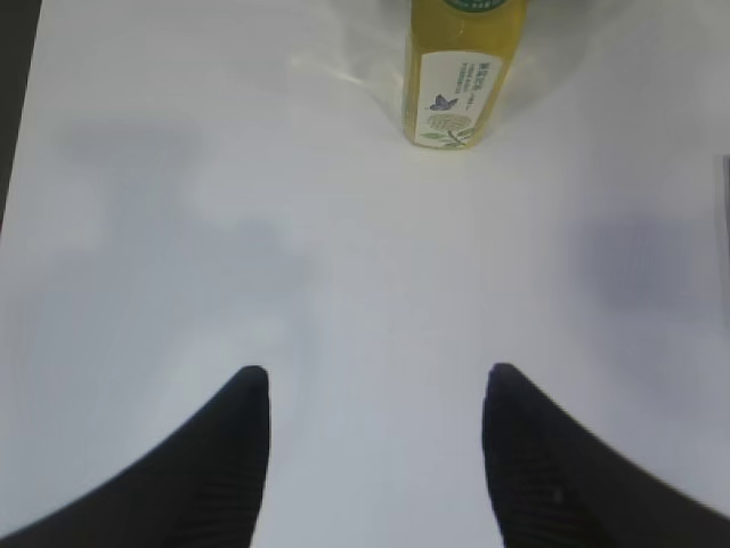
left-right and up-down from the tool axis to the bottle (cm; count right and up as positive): (+4.7, +7.2)
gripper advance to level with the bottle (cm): 21.1
